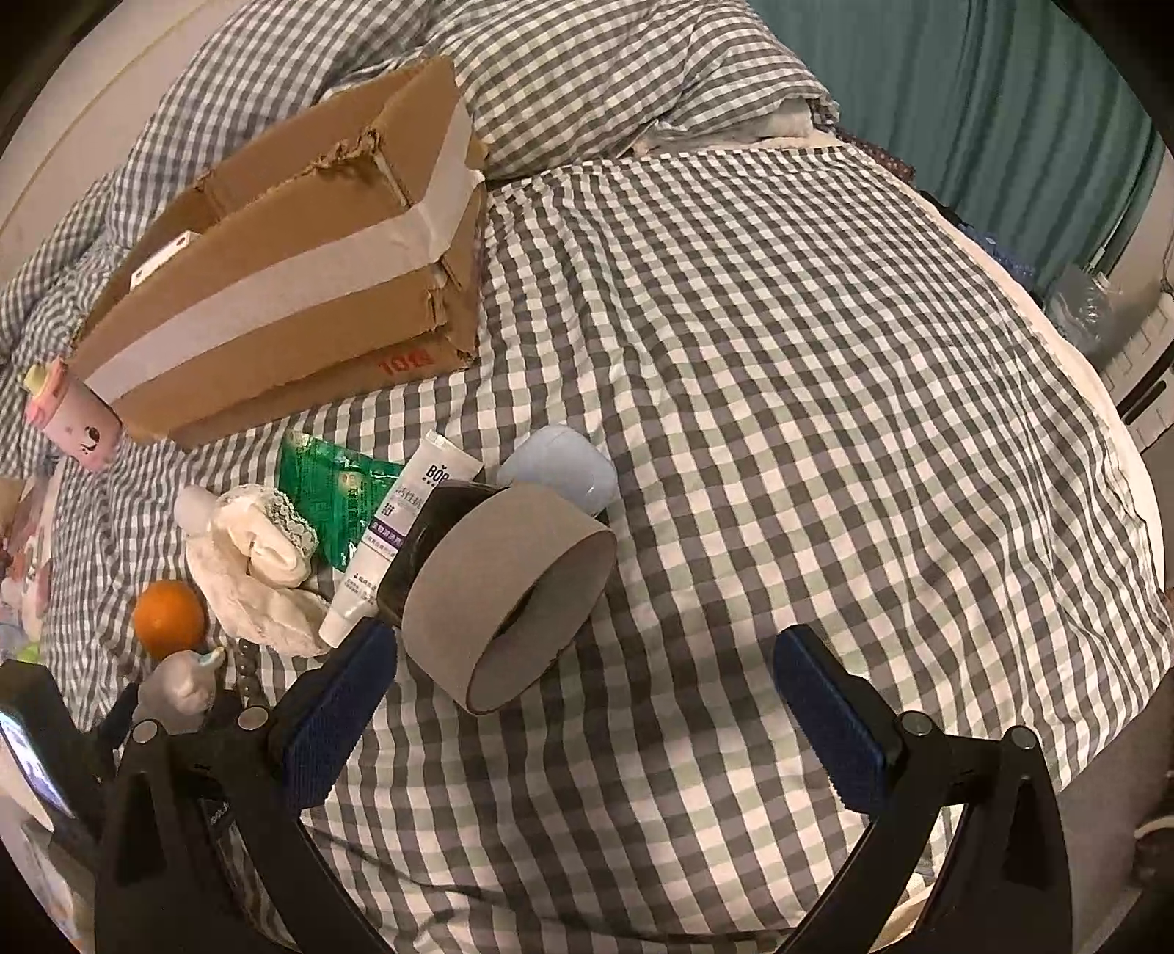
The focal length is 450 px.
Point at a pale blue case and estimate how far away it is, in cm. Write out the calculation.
Position in the image: (562, 470)
Edges: (515, 449), (617, 482)
Apparent size = sqrt((617 - 515)**2 + (482 - 449)**2) = 107 px
Actual size ~ 4.7 cm
Distance = focal length * actual size / apparent size = 450 * 4.7 / 107 = 19.8 cm
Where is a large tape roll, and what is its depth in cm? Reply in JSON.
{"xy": [507, 588], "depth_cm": 11.7}
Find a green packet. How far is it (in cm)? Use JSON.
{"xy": [331, 492], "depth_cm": 18.9}
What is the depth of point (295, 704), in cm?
6.5
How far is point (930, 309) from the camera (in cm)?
21.7
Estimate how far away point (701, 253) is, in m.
0.263
